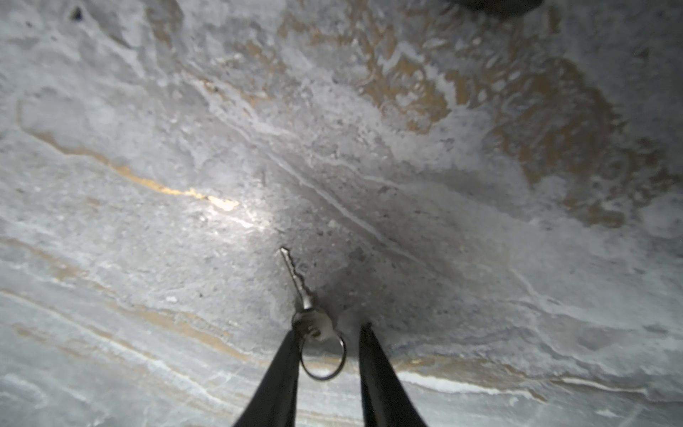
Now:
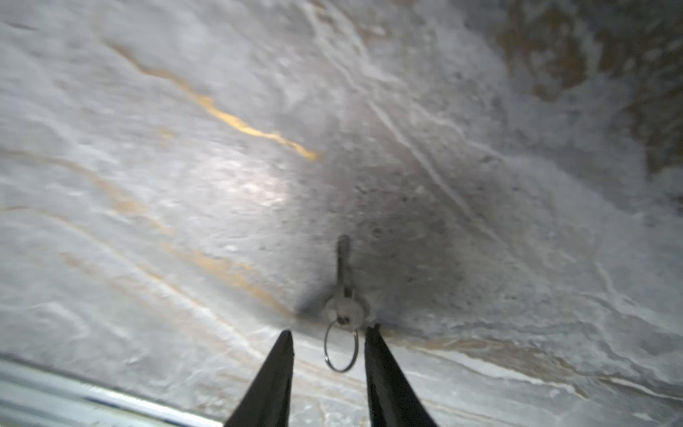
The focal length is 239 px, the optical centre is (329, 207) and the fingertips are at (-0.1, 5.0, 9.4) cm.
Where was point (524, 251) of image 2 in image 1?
[442, 267]
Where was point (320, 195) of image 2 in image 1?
[243, 239]
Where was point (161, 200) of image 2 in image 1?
[98, 263]
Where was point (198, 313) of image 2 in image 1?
[153, 366]
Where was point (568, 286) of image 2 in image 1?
[493, 294]
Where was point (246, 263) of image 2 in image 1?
[188, 311]
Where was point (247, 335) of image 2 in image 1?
[203, 382]
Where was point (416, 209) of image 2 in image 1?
[333, 241]
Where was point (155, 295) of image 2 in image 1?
[108, 354]
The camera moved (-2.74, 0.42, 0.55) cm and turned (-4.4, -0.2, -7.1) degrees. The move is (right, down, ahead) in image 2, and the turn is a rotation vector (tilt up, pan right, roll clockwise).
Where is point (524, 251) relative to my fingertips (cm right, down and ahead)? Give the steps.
In image 1: (442, 267)
Lens distortion: small
Corrected for the turn = (442, 267) rotated by (4.4, 0.2, 7.1) degrees = (434, 261)
Shift in x = 434 - 524 = -90 px
Pixels from centre = 434 - 329 = 105 px
Depth = (focal length * move right - pixels from centre * move ahead) / shift = (239 * (-2.74) - 105 * 0.55) / (-90) = (-654.86 - 57.75) / (-90) = -712.61 / (-90) = 7.9 cm
Right of the camera = (x - centre x) * depth / focal length = (524 - 329) * 7.9 / 239 = 6.4 cm
Down from the camera = (y - centre y) * depth / focal length = (251 - 207) * 7.9 / 239 = 1.5 cm
Offset = (right, down, depth) - fingertips = (6.4, 1.5, 7.9) - (-0.1, 5.0, 9.4) = (6.5, -3.5, -1.5) cm
If I closed now, would that point be between the fingertips? no
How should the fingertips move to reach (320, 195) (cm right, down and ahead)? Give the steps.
In image 1: (243, 239)
Lens distortion: small
Corrected for the turn = (243, 239) rotated by (4.4, 0.2, 7.1) degrees = (242, 210)
Shift in x = 242 - 320 = -78 px
Pixels from centre = 242 - 329 = -87 px
Depth = (focal length * move right - pixels from centre * move ahead) / shift = (239 * (-2.74) - (-87) * 0.55) / (-78) = (-654.86 - (-47.85)) / (-78) = -607.01 / (-78) = 7.8 cm
Right of the camera = (x - centre x) * depth / focal length = (320 - 329) * 7.8 / 239 = -0.3 cm
Down from the camera = (y - centre y) * depth / focal length = (195 - 207) * 7.8 / 239 = -0.4 cm
Offset = (right, down, depth) - fingertips = (-0.3, -0.4, 7.8) - (-0.1, 5.0, 9.4) = (-0.2, -5.4, -1.6) cm
If I closed now, would that point be between the fingertips? no
